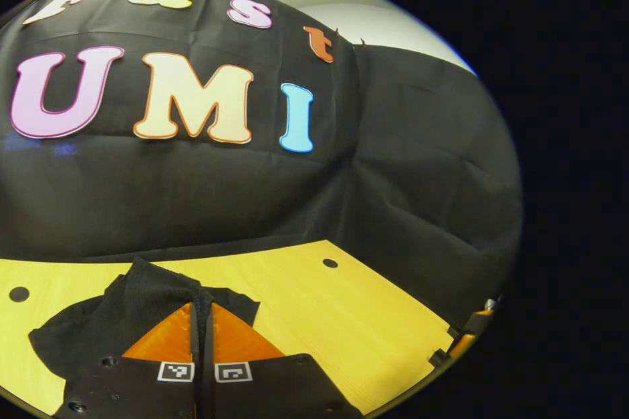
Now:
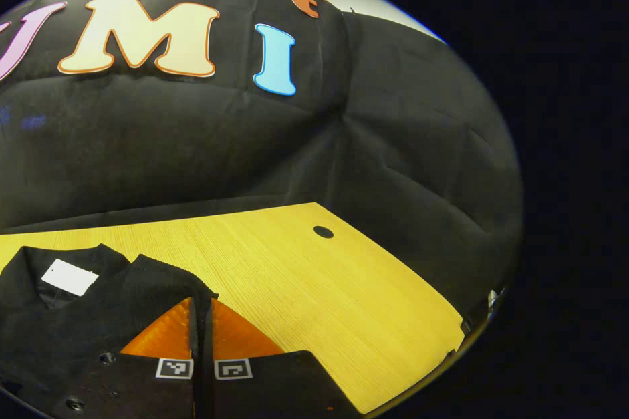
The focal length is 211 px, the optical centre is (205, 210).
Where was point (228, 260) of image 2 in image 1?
[263, 285]
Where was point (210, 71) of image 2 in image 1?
[248, 138]
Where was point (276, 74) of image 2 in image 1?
[297, 134]
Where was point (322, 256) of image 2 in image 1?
[329, 282]
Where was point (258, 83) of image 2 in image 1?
[283, 145]
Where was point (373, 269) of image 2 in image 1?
[366, 290]
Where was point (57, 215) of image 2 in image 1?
[126, 249]
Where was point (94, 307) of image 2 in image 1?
hidden
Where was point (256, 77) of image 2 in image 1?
[282, 139]
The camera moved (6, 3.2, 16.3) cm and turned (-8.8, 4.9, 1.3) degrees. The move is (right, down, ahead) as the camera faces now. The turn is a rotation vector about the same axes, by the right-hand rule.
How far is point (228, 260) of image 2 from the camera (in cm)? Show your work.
Match in image 1: (263, 285)
Lens distortion: too large to triangulate
Estimated depth ≈ 31.6 cm
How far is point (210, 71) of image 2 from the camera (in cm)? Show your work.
Match in image 1: (248, 138)
Lens distortion: too large to triangulate
Estimated depth ≈ 39.3 cm
